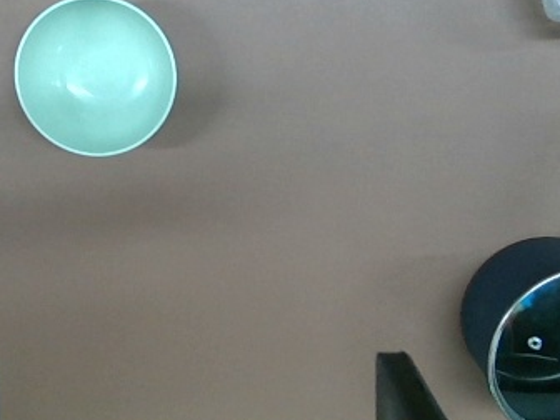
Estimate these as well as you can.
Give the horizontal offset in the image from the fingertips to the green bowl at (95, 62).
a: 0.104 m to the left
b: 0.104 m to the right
a

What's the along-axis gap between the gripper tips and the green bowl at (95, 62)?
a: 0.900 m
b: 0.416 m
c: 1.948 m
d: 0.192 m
b

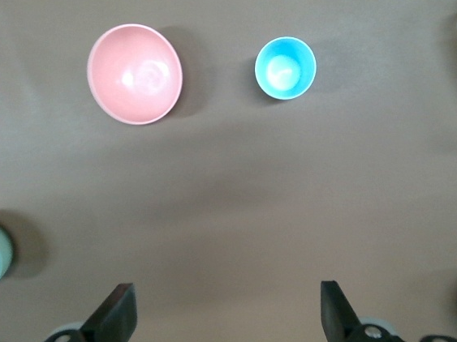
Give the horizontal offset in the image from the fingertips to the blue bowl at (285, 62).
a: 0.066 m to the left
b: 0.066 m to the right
b

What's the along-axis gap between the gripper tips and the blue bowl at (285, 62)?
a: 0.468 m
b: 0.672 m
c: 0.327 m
c

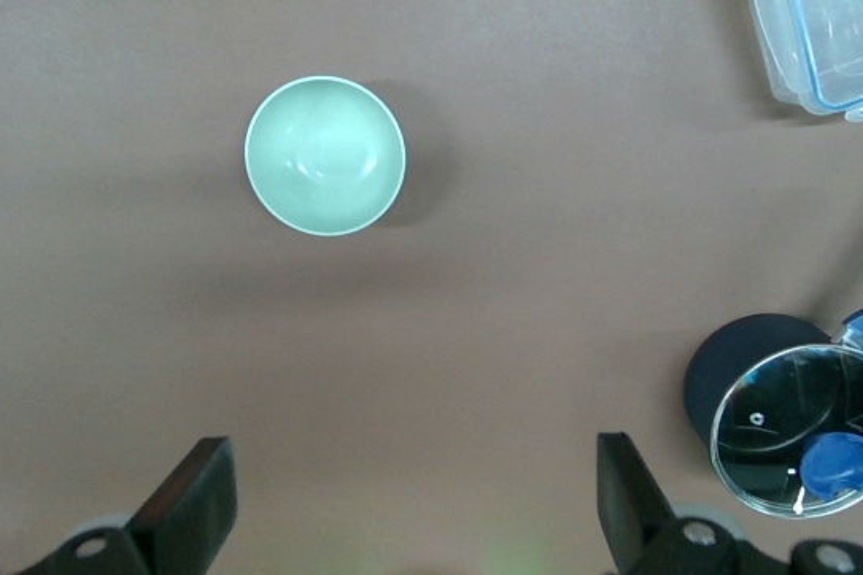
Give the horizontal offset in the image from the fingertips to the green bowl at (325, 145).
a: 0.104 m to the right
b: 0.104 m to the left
b

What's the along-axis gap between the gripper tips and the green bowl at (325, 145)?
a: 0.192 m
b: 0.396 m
b

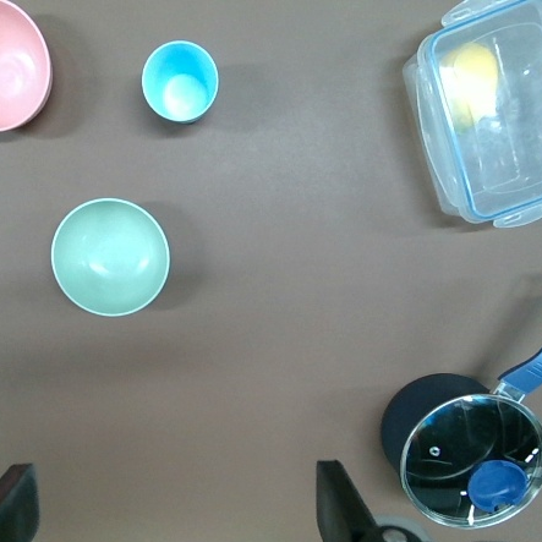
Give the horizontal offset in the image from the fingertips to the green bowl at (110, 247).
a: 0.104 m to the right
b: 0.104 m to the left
b

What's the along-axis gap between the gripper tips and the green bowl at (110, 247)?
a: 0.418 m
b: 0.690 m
a

